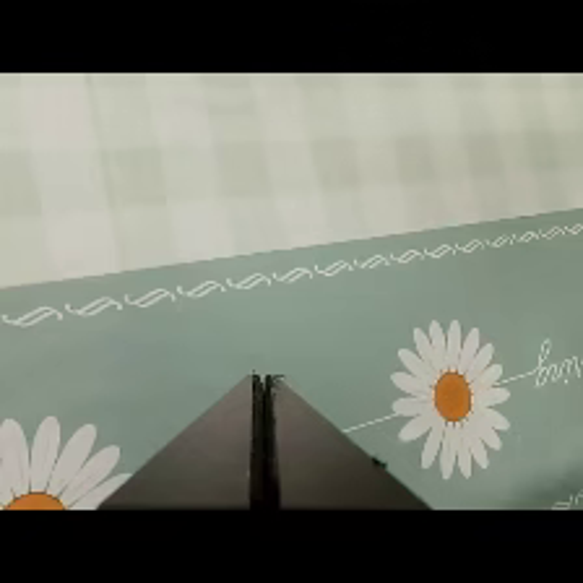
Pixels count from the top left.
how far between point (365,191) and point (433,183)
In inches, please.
2.8
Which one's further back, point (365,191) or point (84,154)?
point (365,191)
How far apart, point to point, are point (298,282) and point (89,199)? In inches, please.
5.9
